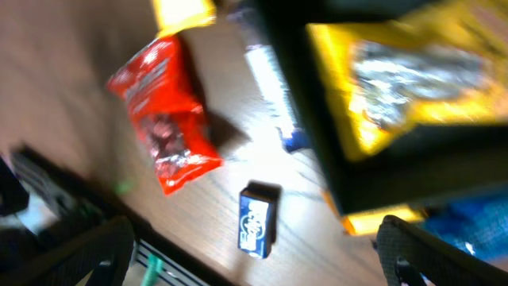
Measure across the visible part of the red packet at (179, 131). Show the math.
Real span: about 15.3 cm
Edge pixels: (137, 53), (202, 174)
Span in pixels = sqrt((202 - 137)^2 + (174 - 53)^2) = 137 px
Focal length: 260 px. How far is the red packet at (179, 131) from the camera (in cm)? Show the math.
Depth = focal length * real span / span in pixels = 260 * 15.3 / 137 = 29.0 cm
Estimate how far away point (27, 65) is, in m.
0.392
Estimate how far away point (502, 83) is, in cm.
15.5
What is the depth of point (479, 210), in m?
0.192
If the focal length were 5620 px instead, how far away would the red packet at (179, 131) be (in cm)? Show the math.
Depth = focal length * real span / span in pixels = 5620 * 15.3 / 137 = 627.6 cm
